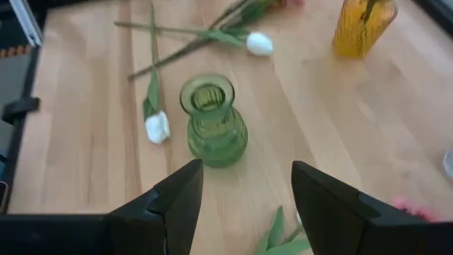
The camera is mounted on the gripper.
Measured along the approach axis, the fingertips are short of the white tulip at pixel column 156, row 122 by 21.4 centimetres.
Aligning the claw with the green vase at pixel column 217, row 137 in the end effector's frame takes 2.1 centimetres to the left and 3.8 centimetres down.
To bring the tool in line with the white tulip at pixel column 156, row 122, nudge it left.
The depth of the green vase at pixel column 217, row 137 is 24.3 centimetres.
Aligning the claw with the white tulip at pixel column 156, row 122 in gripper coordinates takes 11.3 centimetres to the left and 5.2 centimetres down.
